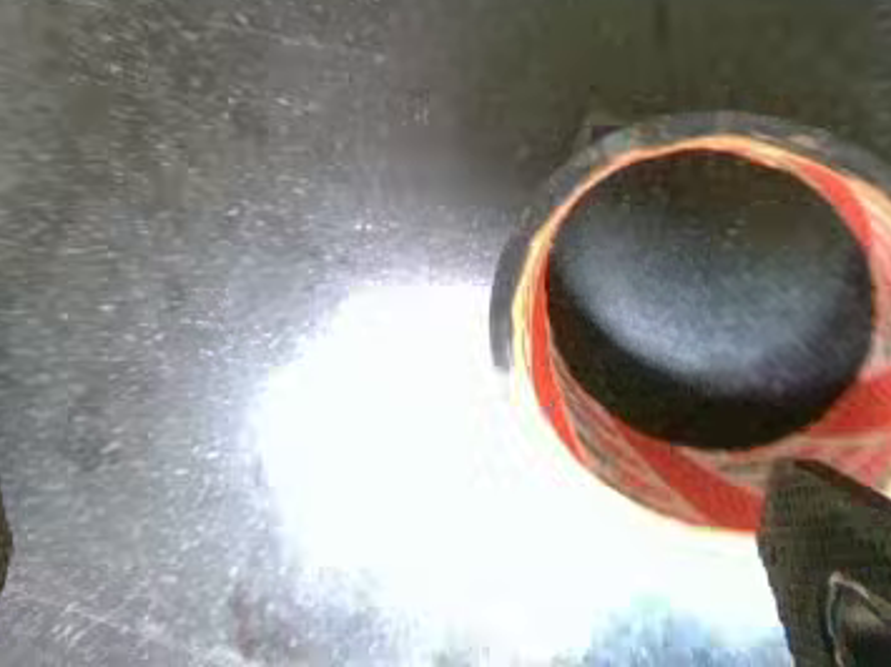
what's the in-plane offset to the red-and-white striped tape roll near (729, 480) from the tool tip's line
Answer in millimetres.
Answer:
The move is 74mm to the right and 61mm down.
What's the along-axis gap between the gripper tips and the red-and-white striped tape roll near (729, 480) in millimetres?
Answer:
60mm ahead.
